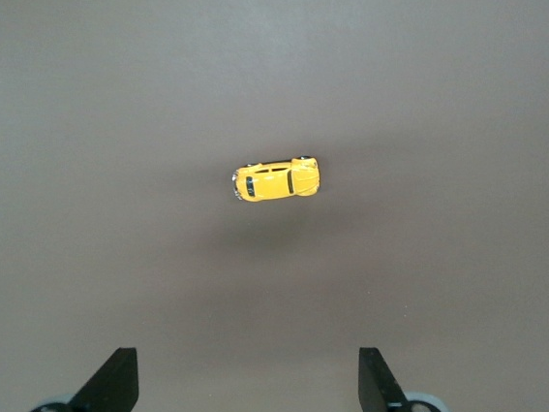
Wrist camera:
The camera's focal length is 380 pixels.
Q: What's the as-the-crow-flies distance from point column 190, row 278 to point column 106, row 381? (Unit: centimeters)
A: 42.4 centimeters
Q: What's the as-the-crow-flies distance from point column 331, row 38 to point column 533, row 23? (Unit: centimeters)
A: 23.2 centimeters
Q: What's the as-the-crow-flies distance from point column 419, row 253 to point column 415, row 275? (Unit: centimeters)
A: 3.5 centimeters
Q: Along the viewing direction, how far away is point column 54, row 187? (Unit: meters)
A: 0.500 meters
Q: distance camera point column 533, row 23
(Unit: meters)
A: 0.432 meters
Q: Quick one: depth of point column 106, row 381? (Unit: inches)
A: 4.9 inches
